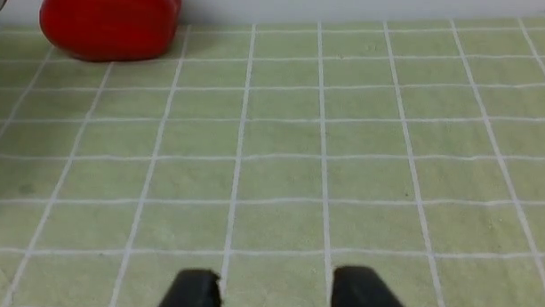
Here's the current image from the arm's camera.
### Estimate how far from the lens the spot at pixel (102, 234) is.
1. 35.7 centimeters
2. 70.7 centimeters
1

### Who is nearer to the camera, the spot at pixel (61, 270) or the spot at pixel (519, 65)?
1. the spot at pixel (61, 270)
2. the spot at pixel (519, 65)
1

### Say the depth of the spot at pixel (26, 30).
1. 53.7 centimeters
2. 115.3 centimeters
1

